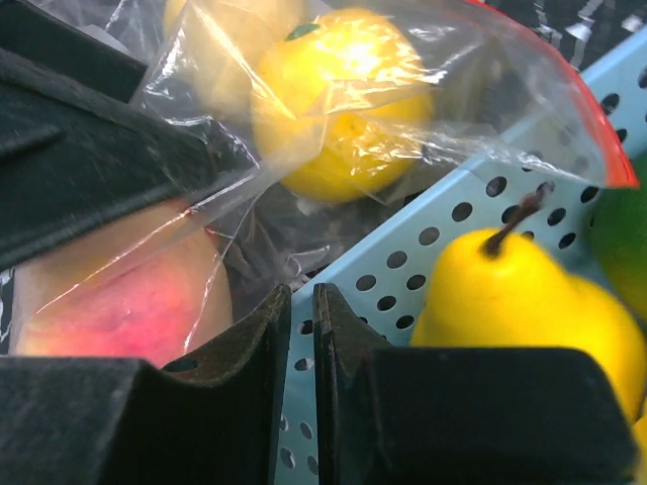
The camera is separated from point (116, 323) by 14.0 cm.
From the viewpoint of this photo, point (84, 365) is 3.3 cm away.
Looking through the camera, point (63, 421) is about 3.0 cm away.
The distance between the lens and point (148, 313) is 14.0 cm.
